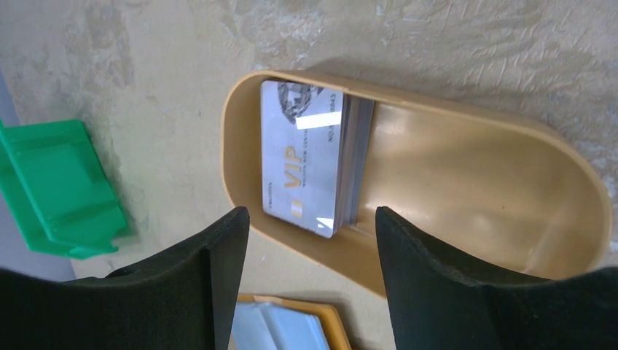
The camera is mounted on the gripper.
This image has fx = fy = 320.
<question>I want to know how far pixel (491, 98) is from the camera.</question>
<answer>approximately 15.0 centimetres</answer>
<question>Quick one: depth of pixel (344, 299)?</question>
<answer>approximately 23.8 centimetres</answer>
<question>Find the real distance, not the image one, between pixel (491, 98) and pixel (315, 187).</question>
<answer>approximately 10.0 centimetres</answer>
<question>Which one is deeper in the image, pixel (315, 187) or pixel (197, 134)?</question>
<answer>pixel (197, 134)</answer>
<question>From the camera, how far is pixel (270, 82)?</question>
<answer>approximately 17.9 centimetres</answer>
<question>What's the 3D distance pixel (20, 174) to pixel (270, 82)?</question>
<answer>approximately 32.9 centimetres</answer>
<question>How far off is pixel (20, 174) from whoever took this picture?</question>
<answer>approximately 33.1 centimetres</answer>
